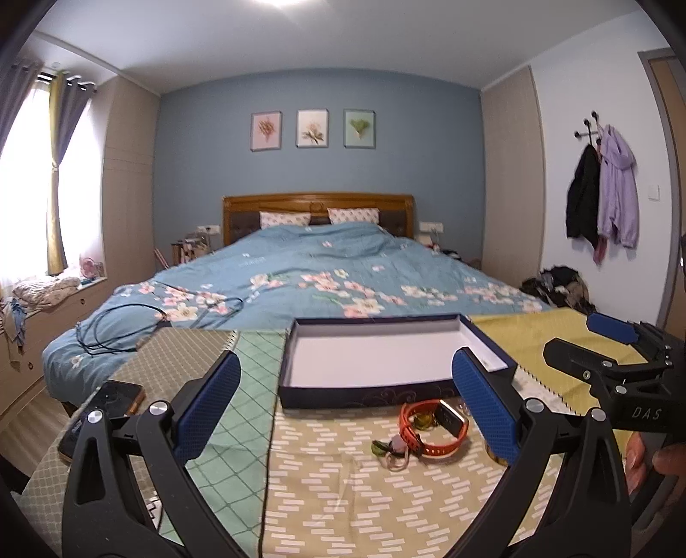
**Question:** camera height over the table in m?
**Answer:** The camera is at 0.209 m.

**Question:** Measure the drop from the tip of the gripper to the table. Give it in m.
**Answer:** I'd estimate 0.142 m.

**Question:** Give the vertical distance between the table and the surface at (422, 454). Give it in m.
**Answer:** It's 0.000 m up.

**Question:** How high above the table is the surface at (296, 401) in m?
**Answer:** It's 0.015 m up.

